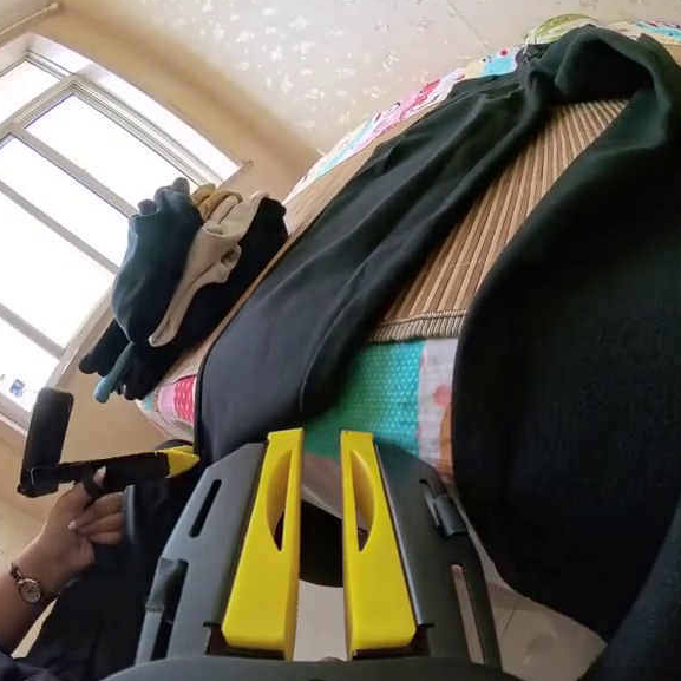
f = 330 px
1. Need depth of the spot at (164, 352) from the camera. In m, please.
0.703
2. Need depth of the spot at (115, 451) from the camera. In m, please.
1.397
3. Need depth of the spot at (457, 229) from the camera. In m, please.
0.225
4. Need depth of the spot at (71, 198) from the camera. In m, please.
1.573
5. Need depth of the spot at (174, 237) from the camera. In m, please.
0.532
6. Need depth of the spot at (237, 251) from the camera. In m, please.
0.650
